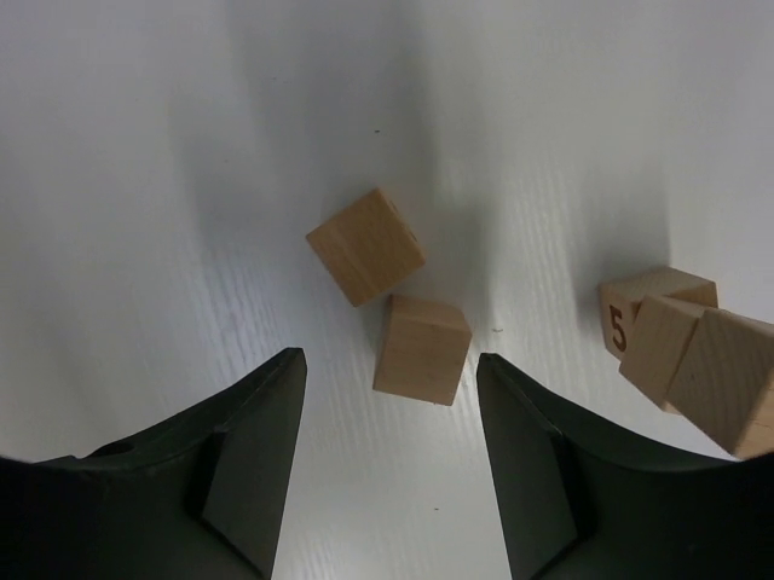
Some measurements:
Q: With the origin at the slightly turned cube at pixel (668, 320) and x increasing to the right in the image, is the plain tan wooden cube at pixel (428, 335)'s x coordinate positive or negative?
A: Negative.
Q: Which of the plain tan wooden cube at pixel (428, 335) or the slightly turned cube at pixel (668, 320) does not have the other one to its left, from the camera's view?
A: The plain tan wooden cube.
